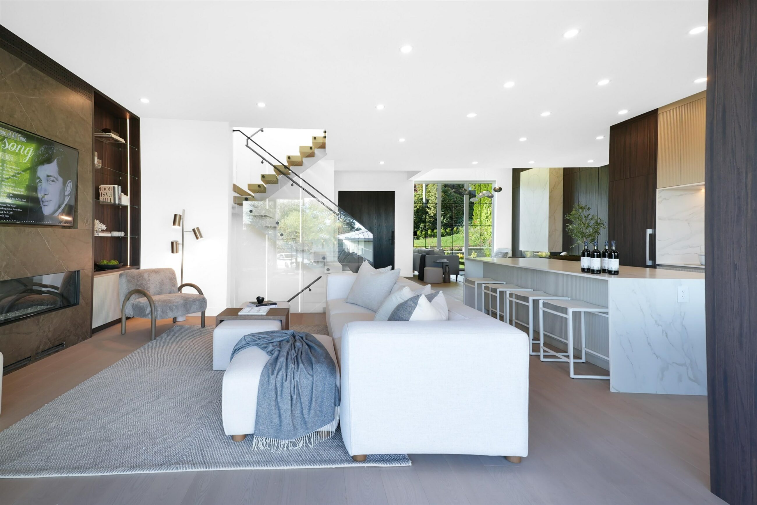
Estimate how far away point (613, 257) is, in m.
2.92
